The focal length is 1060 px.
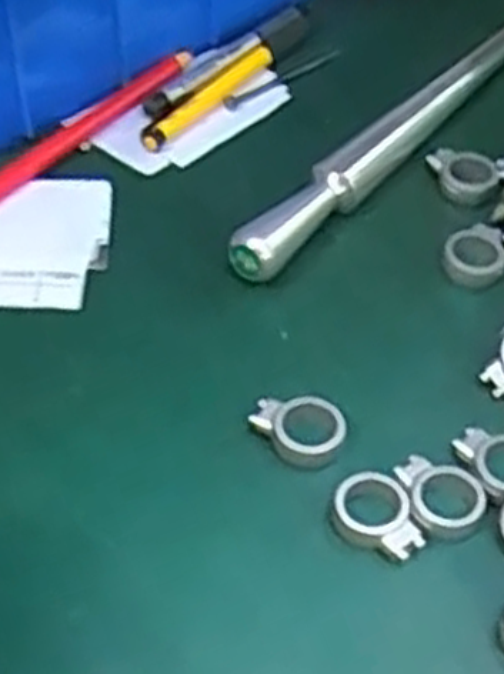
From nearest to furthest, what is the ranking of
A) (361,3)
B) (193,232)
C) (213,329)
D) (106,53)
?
(213,329), (193,232), (106,53), (361,3)

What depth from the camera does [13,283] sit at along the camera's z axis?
1.415 ft

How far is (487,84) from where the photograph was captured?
1.764 ft

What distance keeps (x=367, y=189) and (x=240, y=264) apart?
0.077 metres

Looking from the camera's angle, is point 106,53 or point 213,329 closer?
point 213,329

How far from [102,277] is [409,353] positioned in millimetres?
128

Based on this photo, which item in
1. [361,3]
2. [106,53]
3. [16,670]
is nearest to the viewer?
[16,670]

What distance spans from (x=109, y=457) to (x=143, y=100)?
0.197 meters

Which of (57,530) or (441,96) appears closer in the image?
(57,530)

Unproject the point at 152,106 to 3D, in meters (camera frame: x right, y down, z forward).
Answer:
(-0.045, -0.104, 0.503)

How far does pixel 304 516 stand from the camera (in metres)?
0.359

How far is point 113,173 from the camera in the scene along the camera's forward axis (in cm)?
47.7

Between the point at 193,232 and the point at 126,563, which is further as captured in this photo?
the point at 193,232

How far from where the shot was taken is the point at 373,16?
0.570 m

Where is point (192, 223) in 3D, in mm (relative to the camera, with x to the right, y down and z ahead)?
(-25, -48, 463)

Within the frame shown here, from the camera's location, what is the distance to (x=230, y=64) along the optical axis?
0.525 meters

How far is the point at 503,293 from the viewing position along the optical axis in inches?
17.12

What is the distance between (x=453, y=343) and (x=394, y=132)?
0.378ft

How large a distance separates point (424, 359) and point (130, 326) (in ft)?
0.373

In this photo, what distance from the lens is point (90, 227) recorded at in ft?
1.482

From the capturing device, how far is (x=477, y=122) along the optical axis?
1.731 feet

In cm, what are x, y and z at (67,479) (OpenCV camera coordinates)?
(-6.4, 5.0, 37.2)

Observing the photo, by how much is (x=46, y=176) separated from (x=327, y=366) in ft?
0.510
